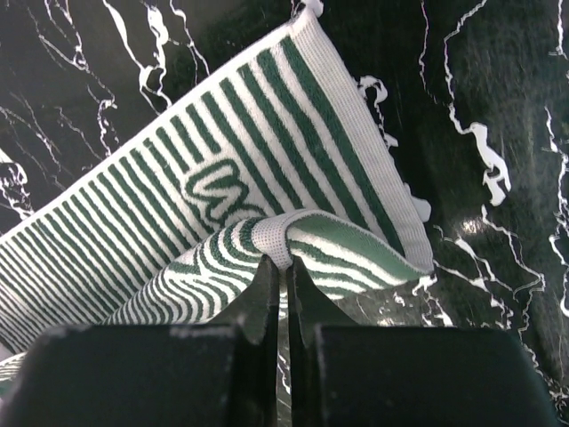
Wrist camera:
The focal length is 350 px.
Give me the depth of point (81, 19). Round it.
23cm.

Give me the depth of point (30, 83). Round it.
27cm.

distance camera point (537, 244)
Round it.
21cm.

Using depth, how far is point (21, 124) from point (81, 19)? Round it.
12cm.

From where the camera stands, is point (25, 272) or point (20, 333) closer?
Point (25, 272).

Which sits further from the lens, point (387, 165) or point (21, 124)?
Point (21, 124).

Using depth, how far is point (25, 272) from point (20, 333)? Round it.
15cm.

